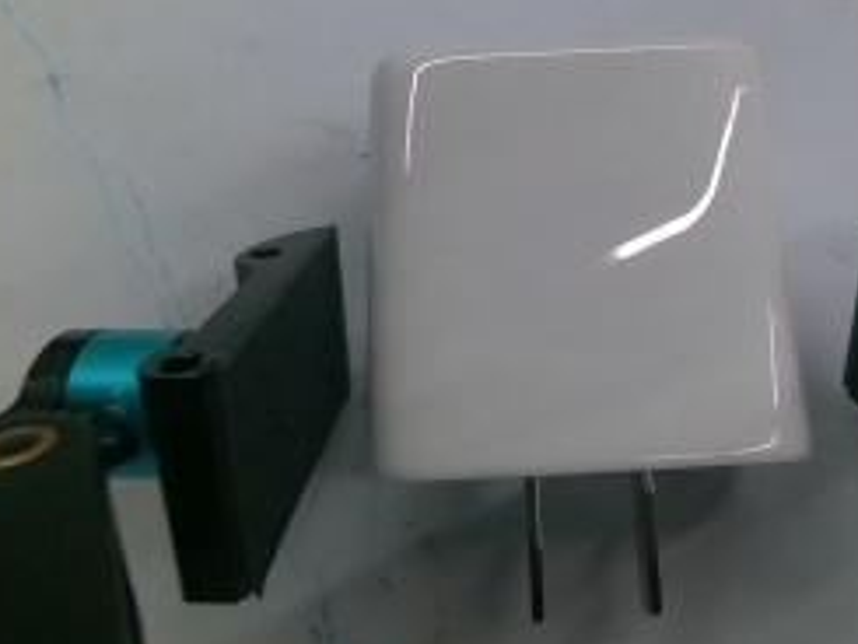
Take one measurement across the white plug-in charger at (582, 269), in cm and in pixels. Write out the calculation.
Real size ≈ 4.8 cm
Opposite edges: (573, 51), (592, 471)
Size in the image = √((592 - 573)² + (471 - 51)²) = 420 px
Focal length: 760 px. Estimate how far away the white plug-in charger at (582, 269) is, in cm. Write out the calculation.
Depth = focal length × real size / size in the image = 760 × 4.8 / 420 = 8.7 cm
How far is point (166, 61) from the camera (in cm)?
11.7
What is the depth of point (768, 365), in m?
0.081
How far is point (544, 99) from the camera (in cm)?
8.8
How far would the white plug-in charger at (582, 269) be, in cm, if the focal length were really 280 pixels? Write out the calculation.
Depth = focal length × real size / size in the image = 280 × 4.8 / 420 = 3.2 cm
